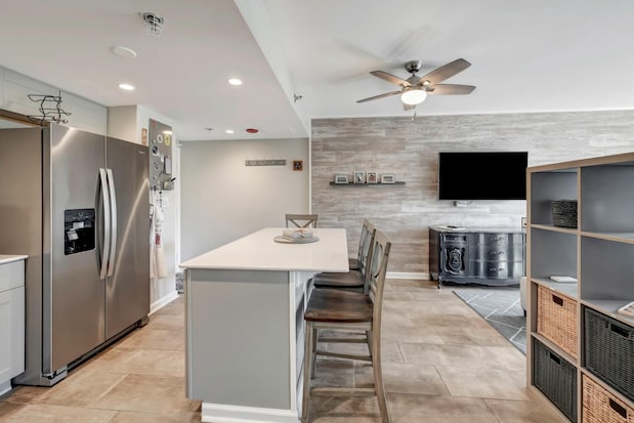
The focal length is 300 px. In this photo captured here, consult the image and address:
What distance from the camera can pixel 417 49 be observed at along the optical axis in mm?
2689

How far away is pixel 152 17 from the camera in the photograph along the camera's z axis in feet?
5.16

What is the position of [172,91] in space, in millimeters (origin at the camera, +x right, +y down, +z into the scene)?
(-1312, -1089, 2734)

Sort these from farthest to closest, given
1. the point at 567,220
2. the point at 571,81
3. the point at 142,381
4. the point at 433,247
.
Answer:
1. the point at 433,247
2. the point at 571,81
3. the point at 142,381
4. the point at 567,220

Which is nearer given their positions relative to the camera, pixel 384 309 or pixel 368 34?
pixel 368 34

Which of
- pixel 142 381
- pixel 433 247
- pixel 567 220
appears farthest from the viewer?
pixel 433 247

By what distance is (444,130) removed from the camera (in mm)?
4699

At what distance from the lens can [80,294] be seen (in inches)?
87.8

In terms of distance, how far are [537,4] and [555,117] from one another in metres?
3.27

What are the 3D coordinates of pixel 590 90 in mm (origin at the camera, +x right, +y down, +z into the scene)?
(3377, -1494, 3784)

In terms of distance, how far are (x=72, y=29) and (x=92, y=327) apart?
81.3 inches

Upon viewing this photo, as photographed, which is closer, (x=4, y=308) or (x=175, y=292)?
(x=4, y=308)

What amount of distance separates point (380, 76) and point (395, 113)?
2.08m

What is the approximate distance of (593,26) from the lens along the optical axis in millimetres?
2349

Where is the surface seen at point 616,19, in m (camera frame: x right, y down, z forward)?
(2.22, -1.42, 2.28)

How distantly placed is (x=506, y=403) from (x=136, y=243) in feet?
10.3

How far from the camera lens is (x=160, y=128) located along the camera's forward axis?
3.55 meters

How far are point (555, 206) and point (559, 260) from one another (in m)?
0.43

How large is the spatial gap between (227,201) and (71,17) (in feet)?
11.9

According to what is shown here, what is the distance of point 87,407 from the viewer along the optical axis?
1.84 meters

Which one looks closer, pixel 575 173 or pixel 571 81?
pixel 575 173

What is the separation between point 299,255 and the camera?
6.36 ft

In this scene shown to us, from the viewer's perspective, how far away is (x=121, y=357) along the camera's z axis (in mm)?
2411
